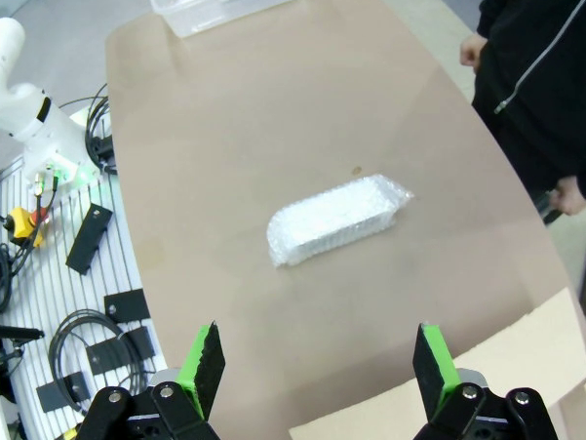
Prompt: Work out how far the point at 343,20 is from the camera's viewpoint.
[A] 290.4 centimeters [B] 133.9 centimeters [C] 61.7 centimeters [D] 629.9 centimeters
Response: C

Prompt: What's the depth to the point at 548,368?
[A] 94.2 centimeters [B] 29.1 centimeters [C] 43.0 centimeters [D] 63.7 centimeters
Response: B

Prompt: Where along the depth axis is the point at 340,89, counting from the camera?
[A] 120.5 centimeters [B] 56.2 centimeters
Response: B

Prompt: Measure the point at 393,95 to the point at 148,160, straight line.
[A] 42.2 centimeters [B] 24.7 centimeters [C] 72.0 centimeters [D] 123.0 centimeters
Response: A

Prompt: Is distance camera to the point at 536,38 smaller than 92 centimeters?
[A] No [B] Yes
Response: B

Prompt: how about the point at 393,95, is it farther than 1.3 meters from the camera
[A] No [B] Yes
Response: A

